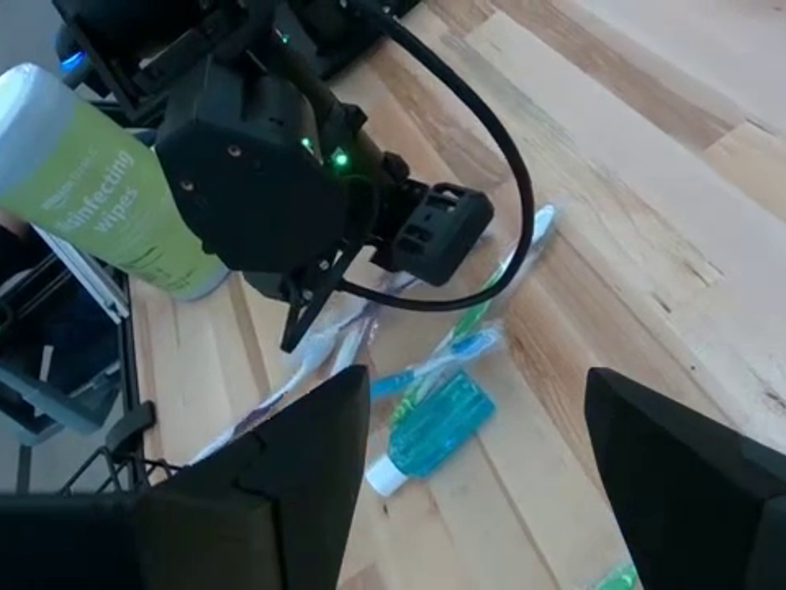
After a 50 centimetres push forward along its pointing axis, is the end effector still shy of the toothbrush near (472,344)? No
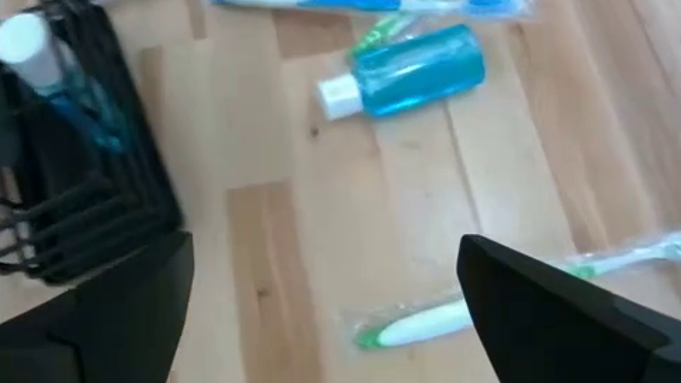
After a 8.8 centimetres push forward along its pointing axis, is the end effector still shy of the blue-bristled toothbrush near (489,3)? Yes
